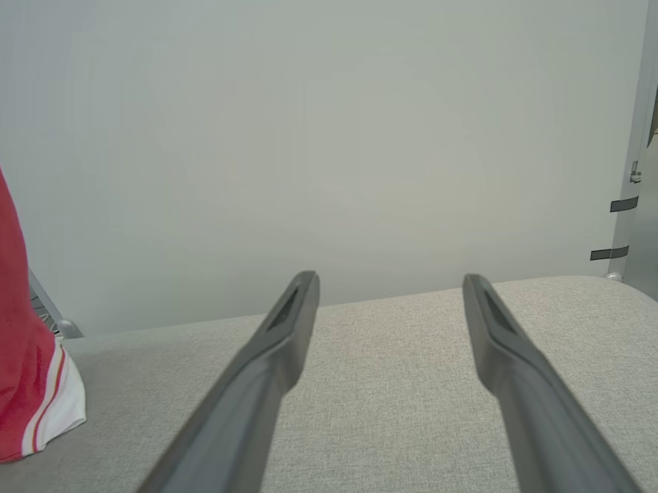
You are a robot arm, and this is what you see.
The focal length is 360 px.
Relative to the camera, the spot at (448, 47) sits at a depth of 49.2 centimeters.
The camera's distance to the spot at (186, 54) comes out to 55.9 centimeters.
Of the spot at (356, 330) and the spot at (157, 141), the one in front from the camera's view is the spot at (356, 330).
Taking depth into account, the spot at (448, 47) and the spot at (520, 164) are 20.8 centimeters apart.
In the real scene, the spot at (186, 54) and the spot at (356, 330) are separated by 47.0 centimeters, point to point.
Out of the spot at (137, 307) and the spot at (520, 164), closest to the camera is the spot at (520, 164).
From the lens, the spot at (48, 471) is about 33.5 centimeters away.
